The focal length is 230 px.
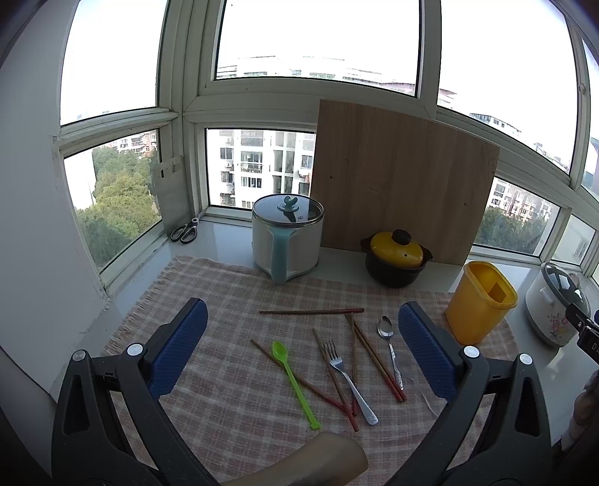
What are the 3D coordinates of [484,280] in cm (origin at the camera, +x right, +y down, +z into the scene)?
(44.0, 10.6, 41.6)

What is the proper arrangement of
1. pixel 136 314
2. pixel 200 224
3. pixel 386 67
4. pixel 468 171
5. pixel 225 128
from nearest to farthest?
1. pixel 136 314
2. pixel 386 67
3. pixel 468 171
4. pixel 225 128
5. pixel 200 224

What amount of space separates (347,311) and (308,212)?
0.235 meters

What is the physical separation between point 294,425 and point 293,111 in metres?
0.676

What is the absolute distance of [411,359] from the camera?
360 mm

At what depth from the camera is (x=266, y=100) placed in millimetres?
540

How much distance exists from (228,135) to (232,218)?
0.285 m

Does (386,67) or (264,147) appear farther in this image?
(264,147)

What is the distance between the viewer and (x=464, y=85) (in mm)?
462

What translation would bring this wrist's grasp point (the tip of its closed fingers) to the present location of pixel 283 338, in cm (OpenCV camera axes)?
(-3.0, 15.4, 26.9)

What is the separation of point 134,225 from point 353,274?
25.03 inches

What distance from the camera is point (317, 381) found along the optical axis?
1.071 ft

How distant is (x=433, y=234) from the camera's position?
61.1 cm

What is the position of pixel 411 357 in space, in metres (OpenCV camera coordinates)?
(0.213, 0.233, 0.363)

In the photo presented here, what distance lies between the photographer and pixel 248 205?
78.2 centimetres

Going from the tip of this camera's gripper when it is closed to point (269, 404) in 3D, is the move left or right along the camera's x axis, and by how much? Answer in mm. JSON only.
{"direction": "left", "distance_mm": 47}

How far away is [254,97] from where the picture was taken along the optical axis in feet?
1.769

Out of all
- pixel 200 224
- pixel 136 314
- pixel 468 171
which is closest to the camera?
pixel 136 314

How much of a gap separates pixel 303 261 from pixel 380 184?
11.22 inches

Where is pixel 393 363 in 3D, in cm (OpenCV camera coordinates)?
(17.1, 23.3, 35.4)

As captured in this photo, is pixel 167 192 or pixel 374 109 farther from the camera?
pixel 167 192

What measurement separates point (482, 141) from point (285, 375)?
29.45 inches

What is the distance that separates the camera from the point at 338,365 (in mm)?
354

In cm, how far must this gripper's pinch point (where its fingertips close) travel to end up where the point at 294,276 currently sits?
41.3

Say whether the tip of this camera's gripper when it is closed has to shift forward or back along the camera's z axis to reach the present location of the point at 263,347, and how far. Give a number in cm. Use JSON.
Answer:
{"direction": "forward", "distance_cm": 24.7}

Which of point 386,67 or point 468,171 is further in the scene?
point 468,171

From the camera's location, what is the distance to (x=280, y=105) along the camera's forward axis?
1.782 feet
